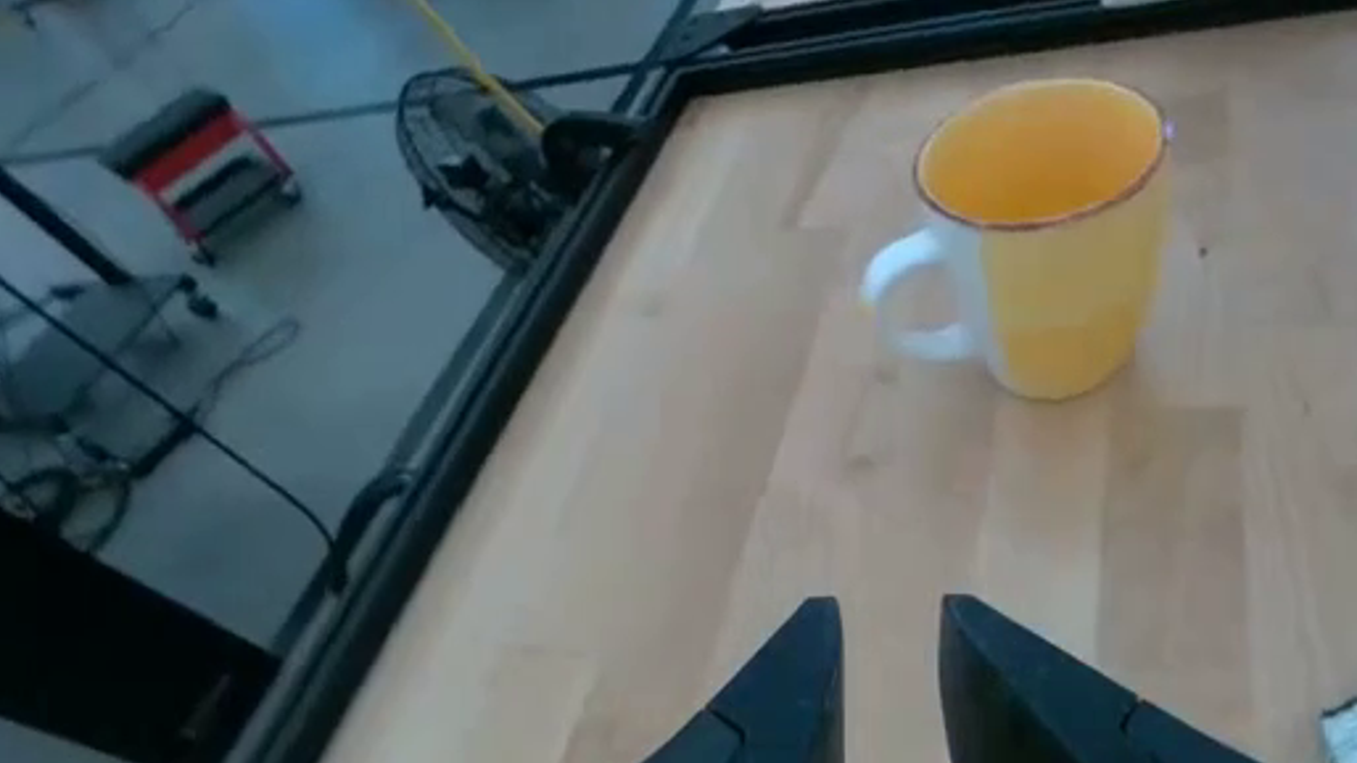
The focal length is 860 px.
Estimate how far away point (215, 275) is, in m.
2.759
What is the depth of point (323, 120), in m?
3.300
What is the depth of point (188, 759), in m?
1.496
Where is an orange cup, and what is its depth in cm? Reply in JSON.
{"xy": [1038, 236], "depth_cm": 27.6}
